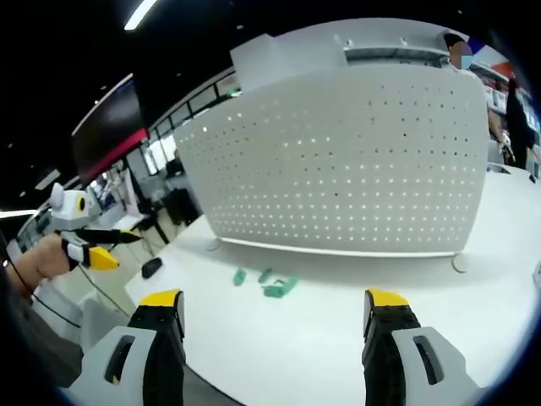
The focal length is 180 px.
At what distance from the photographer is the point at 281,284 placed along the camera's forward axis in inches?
14.08

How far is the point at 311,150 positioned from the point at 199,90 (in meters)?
4.631

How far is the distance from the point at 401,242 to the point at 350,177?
7.12 inches

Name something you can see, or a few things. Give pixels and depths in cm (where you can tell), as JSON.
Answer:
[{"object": "plate", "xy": [338, 169], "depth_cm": 28.8}, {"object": "hooks", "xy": [271, 292], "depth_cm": 34.0}, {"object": "person", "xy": [515, 111]}]

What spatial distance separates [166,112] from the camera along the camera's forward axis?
4010 mm

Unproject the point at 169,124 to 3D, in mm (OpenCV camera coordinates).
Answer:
(-3149, -2553, 4301)

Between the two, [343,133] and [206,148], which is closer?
[343,133]

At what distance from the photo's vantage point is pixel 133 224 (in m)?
0.657

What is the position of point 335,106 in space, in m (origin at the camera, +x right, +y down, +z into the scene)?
(0.095, -0.160, 0.233)

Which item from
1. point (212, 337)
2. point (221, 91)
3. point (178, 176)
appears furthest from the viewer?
point (221, 91)

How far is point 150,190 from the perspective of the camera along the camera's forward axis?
13.685 feet

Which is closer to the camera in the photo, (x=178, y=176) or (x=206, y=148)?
(x=206, y=148)

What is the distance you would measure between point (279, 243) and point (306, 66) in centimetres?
277.3

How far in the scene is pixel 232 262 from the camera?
45.9 centimetres

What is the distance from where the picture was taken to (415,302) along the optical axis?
0.699ft

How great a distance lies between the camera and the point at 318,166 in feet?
0.991

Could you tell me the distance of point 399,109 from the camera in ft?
0.618

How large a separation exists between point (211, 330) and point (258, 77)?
305.9cm
